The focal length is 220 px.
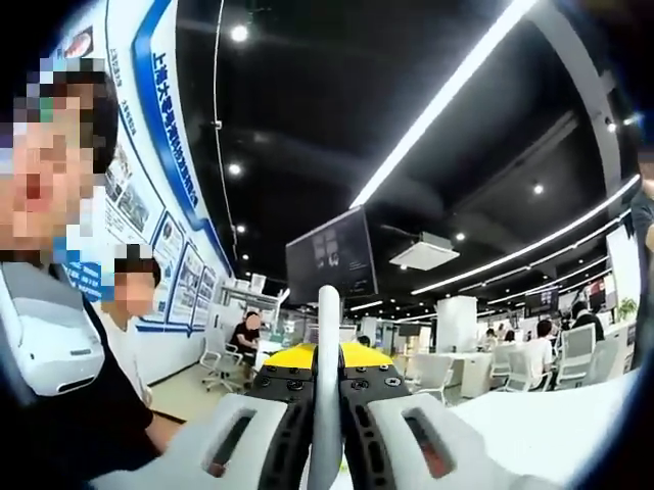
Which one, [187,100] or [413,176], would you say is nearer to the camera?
[187,100]

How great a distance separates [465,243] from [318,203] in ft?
8.592

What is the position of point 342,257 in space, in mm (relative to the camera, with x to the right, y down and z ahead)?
(63, 38, 874)

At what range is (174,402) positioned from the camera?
131.1 centimetres

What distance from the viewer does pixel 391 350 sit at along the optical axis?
4.628 meters

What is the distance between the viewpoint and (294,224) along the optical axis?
3455 mm

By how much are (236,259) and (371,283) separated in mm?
4873

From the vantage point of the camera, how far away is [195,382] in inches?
82.85

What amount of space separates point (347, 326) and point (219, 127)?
2.170m

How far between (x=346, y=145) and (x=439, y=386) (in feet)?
9.030

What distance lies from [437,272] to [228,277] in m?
4.977

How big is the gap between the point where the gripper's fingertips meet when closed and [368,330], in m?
5.238

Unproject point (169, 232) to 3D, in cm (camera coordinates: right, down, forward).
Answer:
(-159.0, -16.3, 173.8)

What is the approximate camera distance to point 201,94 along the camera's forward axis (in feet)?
4.419

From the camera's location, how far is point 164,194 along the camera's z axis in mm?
1479

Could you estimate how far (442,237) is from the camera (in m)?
3.205

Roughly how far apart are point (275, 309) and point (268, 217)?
94.00 inches

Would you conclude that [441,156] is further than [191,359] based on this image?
No

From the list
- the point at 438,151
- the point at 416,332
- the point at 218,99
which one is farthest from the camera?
the point at 416,332

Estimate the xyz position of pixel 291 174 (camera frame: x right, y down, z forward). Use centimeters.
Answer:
(-43.9, -91.8, 252.4)

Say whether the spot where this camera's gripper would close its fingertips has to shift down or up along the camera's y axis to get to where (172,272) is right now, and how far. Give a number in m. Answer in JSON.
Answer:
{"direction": "down", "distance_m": 0.208}

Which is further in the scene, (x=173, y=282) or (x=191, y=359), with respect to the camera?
(x=191, y=359)

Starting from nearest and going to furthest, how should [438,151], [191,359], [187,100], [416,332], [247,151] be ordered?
1. [187,100]
2. [438,151]
3. [247,151]
4. [191,359]
5. [416,332]

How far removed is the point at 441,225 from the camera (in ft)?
9.737

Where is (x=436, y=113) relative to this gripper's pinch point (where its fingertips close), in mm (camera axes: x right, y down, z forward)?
(780, -1031, 1059)

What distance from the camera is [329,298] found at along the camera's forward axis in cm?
13.1

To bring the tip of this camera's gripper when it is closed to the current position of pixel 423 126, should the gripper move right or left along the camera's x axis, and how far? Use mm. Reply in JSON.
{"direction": "right", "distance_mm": 717}
